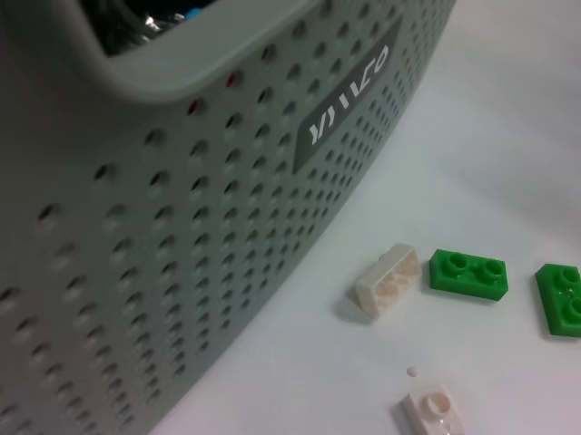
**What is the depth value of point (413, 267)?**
About 24cm

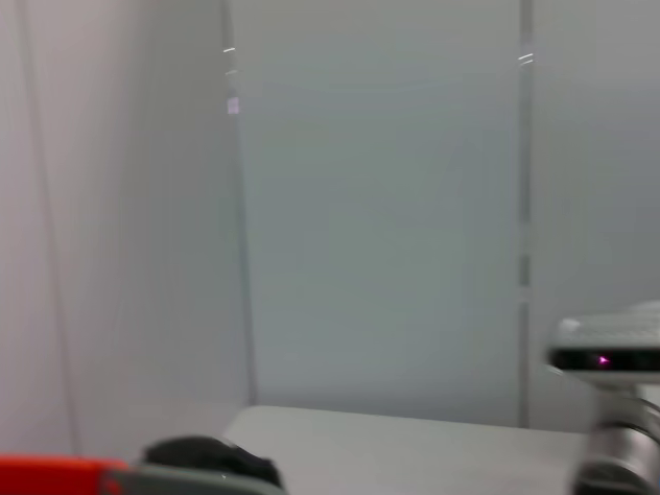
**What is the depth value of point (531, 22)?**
About 79cm

